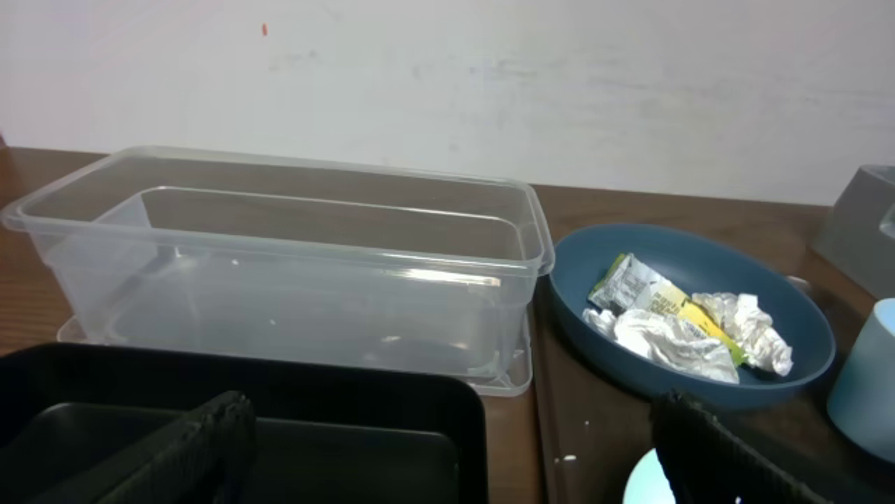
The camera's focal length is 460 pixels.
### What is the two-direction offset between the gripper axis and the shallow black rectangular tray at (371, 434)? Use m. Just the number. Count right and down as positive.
[-0.047, 0.145]

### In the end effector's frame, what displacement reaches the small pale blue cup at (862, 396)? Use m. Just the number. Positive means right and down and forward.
[0.258, 0.133, 0.144]

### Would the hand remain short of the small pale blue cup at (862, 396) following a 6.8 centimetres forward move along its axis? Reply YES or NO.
YES

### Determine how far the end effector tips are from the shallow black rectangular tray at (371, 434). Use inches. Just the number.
7.7

